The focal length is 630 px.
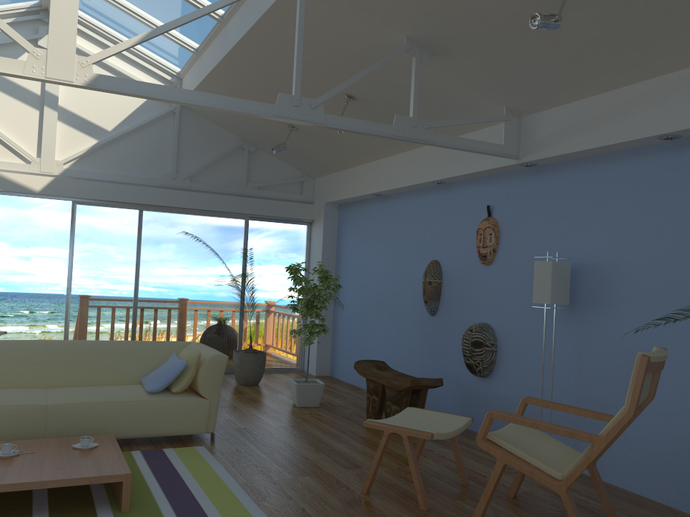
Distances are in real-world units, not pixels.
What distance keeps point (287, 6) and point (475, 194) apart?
88.4 inches

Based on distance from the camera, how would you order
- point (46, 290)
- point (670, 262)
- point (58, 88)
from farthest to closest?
point (46, 290) → point (58, 88) → point (670, 262)

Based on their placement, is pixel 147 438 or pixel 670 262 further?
pixel 147 438

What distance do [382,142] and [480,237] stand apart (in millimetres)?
1541

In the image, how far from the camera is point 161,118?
758 centimetres

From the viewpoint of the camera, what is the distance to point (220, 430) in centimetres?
502

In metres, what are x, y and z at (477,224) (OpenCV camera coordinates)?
(1.16, -0.30, 5.57)

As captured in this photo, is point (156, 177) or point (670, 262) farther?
point (156, 177)

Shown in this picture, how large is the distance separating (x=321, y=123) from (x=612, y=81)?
1852 millimetres

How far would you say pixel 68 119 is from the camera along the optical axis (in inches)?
281

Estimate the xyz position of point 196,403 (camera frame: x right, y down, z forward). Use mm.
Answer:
(-1077, 1049, 4580)

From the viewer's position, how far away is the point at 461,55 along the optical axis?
4.37 metres

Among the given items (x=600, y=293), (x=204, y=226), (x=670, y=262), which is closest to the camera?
(x=670, y=262)

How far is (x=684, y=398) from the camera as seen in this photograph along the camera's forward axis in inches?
146

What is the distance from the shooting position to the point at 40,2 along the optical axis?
269 inches

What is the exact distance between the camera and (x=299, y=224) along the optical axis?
8357mm

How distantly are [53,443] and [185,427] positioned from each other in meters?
1.05

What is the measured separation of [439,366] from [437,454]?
4.58ft

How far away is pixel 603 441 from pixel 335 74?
11.9 ft

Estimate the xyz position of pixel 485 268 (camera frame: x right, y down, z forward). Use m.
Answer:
(1.20, 0.09, 5.43)

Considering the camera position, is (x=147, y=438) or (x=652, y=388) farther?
(x=147, y=438)

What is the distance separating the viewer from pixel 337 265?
26.6 ft

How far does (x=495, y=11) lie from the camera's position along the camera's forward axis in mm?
3798
